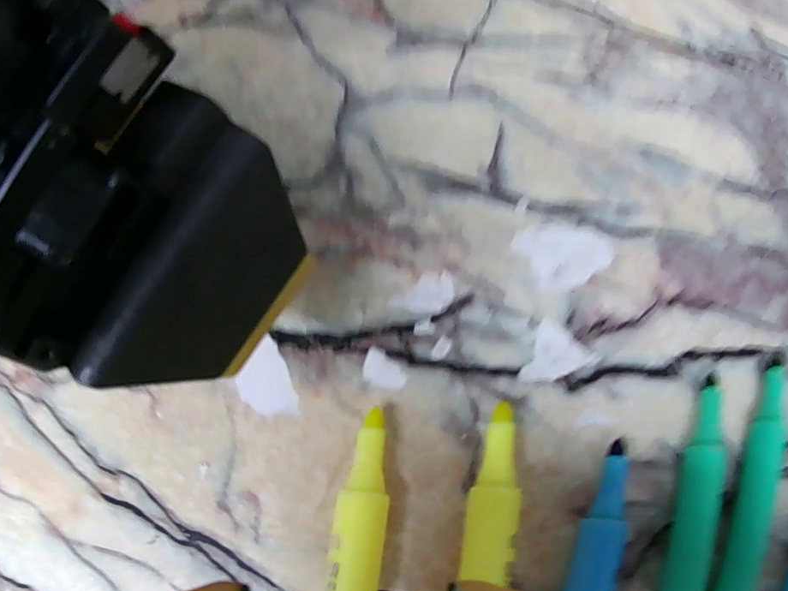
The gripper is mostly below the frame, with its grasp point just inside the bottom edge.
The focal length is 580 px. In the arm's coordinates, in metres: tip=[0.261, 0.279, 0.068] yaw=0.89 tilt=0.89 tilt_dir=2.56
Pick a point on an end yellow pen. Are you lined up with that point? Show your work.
End yellow pen: at (355, 520)
Where the gripper would land if lowered vertically: (390, 545)
Offset right in the picture ≈ -0.009 m
Offset up in the picture ≈ 0.008 m
Picture right, in the arm's axes = (cos(yaw), sin(yaw)) = (cos(0.89), sin(0.89)) = (0.629, 0.777)
Picture up, in the arm's axes = (-sin(yaw), cos(yaw)) = (-0.777, 0.629)
Move = offset right × picture right + offset up × picture up = -0.009 × (0.629, 0.777) + 0.008 × (-0.777, 0.629) = (-0.012, -0.002) m
Target = tip + move = (0.261, 0.279) + (-0.012, -0.002) = (0.249, 0.277) m
Length of the move = √((-0.012)² + (-0.002)²) = 0.012 m
Lined up (within 0.02 m)? 0.012 < 0.02, so yes
